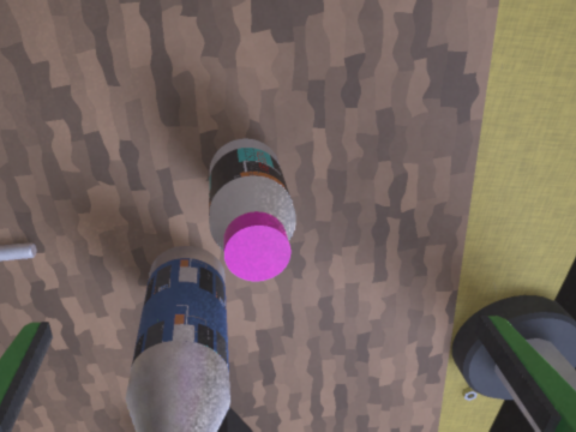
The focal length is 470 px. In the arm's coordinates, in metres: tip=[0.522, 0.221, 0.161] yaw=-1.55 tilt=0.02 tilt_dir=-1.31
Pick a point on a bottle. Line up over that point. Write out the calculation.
Bottle: at (250, 210)
Spot straight below the gripper: (232, 108)
Error right in the picture ≈ 0.004 m
Error up in the picture ≈ -0.026 m
Picture right, in the arm's axes = (cos(yaw), sin(yaw)) = (cos(-1.55), sin(-1.55)) = (0.021, -1.000)
Picture up, in the arm's axes = (-sin(yaw), cos(yaw)) = (1.000, 0.021)
Move = error right × picture right + error up × picture up = 0.004 × (0.021, -1.000) + (-0.026) × (1.000, 0.021) = (-0.026, -0.005) m
Target = tip + move = (0.522, 0.221) + (-0.026, -0.005) = (0.496, 0.216) m
Distance to move = √((-0.026)² + (-0.005)²) = 0.026 m
Already lined up (within 0.02 m)? 0.026 ≥ 0.02, so no
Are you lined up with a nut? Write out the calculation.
Nut: at (469, 394)
Spot straight below the gripper: (232, 108)
Error right in the picture ≈ 0.201 m
Error up in the picture ≈ -0.252 m
Picture right, in the arm's axes = (cos(yaw), sin(yaw)) = (cos(-1.55), sin(-1.55)) = (0.021, -1.000)
Picture up, in the arm's axes = (-sin(yaw), cos(yaw)) = (1.000, 0.021)
Move = error right × picture right + error up × picture up = 0.201 × (0.021, -1.000) + (-0.252) × (1.000, 0.021) = (-0.248, -0.206) m
Target = tip + move = (0.522, 0.221) + (-0.248, -0.206) = (0.274, 0.015) m
Distance to move = √((-0.248)² + (-0.206)²) = 0.322 m
Lined up (within 0.02 m)? 0.322 ≥ 0.02, so no
